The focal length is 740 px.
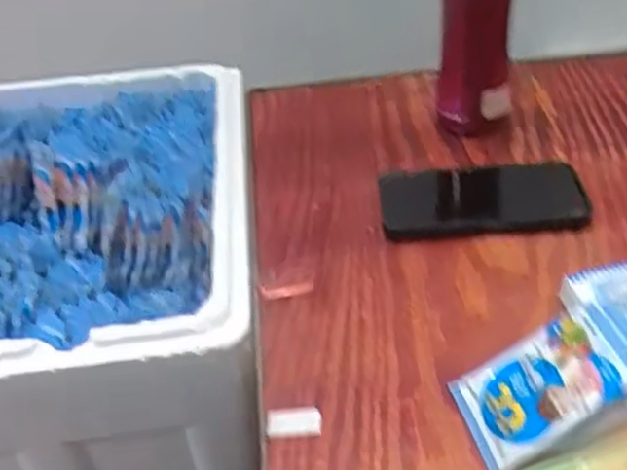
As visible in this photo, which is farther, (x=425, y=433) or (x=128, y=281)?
(x=128, y=281)

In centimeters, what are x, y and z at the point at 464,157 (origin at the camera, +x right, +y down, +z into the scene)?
(13.5, -6.9, 65.1)

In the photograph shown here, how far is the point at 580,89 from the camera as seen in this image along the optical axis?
766 mm

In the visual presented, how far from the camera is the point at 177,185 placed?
2.264ft

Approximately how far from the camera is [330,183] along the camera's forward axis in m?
0.66

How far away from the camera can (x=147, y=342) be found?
514 mm

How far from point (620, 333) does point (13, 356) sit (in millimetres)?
394

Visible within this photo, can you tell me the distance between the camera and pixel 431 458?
43.6cm

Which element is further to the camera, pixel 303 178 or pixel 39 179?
pixel 39 179

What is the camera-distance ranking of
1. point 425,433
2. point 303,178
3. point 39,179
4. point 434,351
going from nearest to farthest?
point 425,433
point 434,351
point 303,178
point 39,179

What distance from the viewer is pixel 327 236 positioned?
608 millimetres

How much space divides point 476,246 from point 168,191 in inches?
11.32

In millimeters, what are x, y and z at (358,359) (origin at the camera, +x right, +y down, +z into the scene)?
(31, 85, 509)

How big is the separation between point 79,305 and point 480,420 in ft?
1.41

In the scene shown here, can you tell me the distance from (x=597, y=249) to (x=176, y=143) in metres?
0.42

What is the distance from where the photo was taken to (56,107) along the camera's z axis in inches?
32.16

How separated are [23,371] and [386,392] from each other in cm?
24.4

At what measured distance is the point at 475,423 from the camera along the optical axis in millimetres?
445

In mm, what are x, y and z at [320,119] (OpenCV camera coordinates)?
(7, -116, 734)

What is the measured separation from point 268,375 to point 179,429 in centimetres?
10.4

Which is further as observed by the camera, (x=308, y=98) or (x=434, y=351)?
(x=308, y=98)

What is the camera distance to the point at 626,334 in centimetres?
43.4

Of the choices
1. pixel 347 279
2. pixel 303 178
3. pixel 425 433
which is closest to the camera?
pixel 425 433
